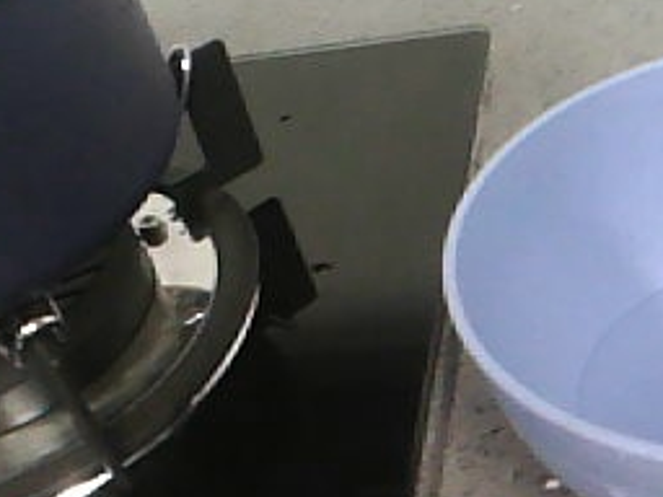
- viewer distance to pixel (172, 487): 35.8 cm
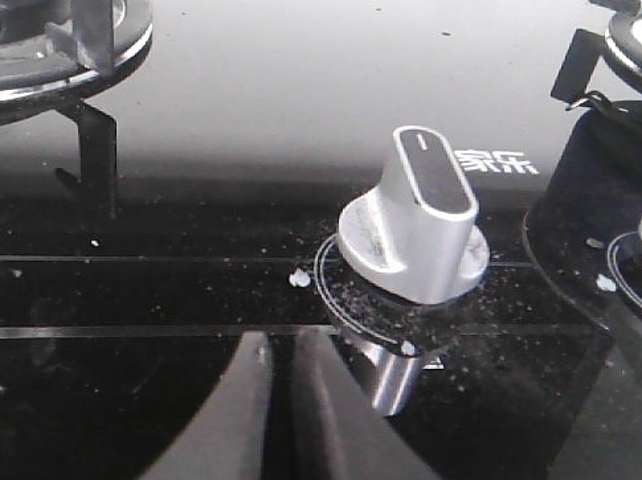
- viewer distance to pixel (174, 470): 7.3 cm
